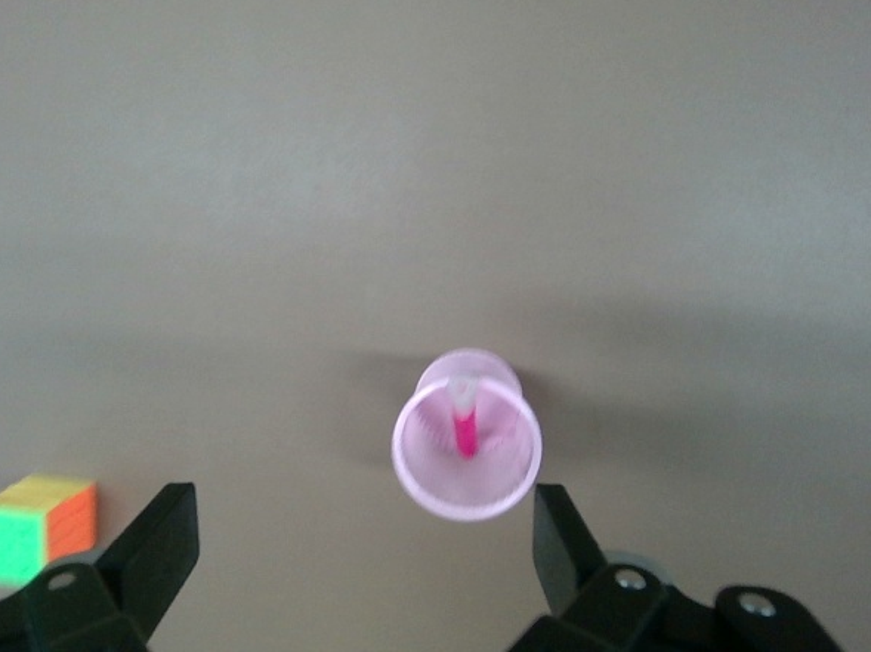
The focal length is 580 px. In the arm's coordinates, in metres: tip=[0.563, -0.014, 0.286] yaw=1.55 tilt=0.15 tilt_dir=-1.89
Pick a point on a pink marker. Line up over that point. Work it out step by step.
Pink marker: at (468, 425)
Where the gripper would land: (429, 392)
Offset right in the picture ≈ 0.022 m
Offset up in the picture ≈ -0.030 m
Picture right, in the arm's axes = (cos(yaw), sin(yaw)) = (cos(1.55), sin(1.55)) = (0.021, 1.000)
Picture up, in the arm's axes = (-sin(yaw), cos(yaw)) = (-1.000, 0.021)
Move = offset right * picture right + offset up * picture up = 0.022 * (0.021, 1.000) + (-0.030) * (-1.000, 0.021) = (0.030, 0.021) m
New position = tip + move = (0.563, -0.014) + (0.030, 0.021) = (0.593, 0.007) m
Length of the move = sqrt(0.030^2 + 0.021^2) = 0.037 m
Lined up already (within 0.02 m)? 0.037 >= 0.02, so no
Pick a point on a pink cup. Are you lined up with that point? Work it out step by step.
Pink cup: at (468, 456)
Where the gripper would land: (429, 392)
Offset right in the picture ≈ 0.020 m
Offset up in the picture ≈ -0.064 m
Picture right, in the arm's axes = (cos(yaw), sin(yaw)) = (cos(1.55), sin(1.55)) = (0.021, 1.000)
Picture up, in the arm's axes = (-sin(yaw), cos(yaw)) = (-1.000, 0.021)
Move = offset right * picture right + offset up * picture up = 0.020 * (0.021, 1.000) + (-0.064) * (-1.000, 0.021) = (0.064, 0.019) m
New position = tip + move = (0.563, -0.014) + (0.064, 0.019) = (0.627, 0.005) m
Length of the move = sqrt(0.064^2 + 0.019^2) = 0.067 m
Lined up (within 0.02 m)? 0.067 >= 0.02, so no
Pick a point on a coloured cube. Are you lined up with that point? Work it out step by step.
Coloured cube: at (33, 528)
Where the gripper would land: (429, 392)
Offset right in the picture ≈ -0.311 m
Offset up in the picture ≈ -0.118 m
Picture right, in the arm's axes = (cos(yaw), sin(yaw)) = (cos(1.55), sin(1.55)) = (0.021, 1.000)
Picture up, in the arm's axes = (-sin(yaw), cos(yaw)) = (-1.000, 0.021)
Move = offset right * picture right + offset up * picture up = -0.311 * (0.021, 1.000) + (-0.118) * (-1.000, 0.021) = (0.111, -0.313) m
New position = tip + move = (0.563, -0.014) + (0.111, -0.313) = (0.674, -0.327) m
Length of the move = sqrt(0.111^2 + (-0.313)^2) = 0.332 m
Lined up (within 0.02 m)? 0.332 >= 0.02, so no
